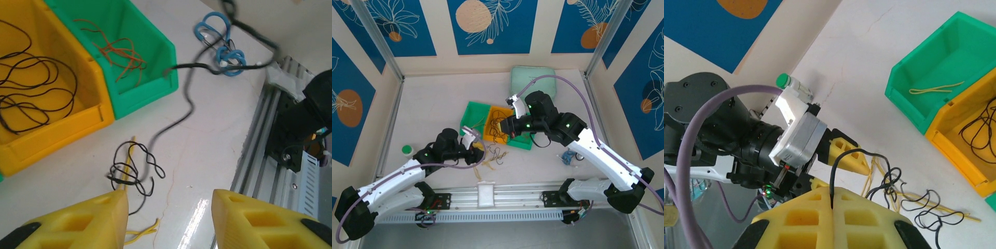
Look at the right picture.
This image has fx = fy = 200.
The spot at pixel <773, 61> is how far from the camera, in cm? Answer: 70.2 centimetres
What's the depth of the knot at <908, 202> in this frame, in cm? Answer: 35.7 centimetres
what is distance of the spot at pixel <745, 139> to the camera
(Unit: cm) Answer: 24.2 centimetres
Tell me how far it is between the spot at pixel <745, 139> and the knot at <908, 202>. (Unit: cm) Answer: 29.1 centimetres
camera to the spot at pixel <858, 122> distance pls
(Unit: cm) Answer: 47.2 centimetres
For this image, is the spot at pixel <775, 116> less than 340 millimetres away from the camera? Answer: nope
